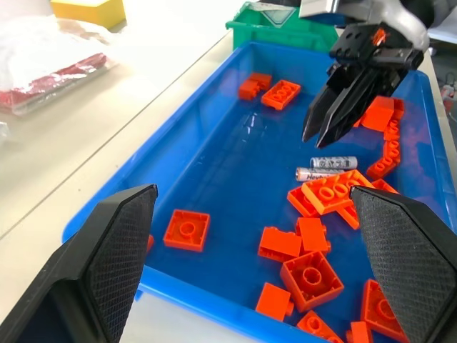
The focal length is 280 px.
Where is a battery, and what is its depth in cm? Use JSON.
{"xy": [338, 162], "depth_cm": 27.2}
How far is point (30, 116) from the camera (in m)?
0.34
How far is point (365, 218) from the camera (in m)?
0.09
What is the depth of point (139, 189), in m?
0.09
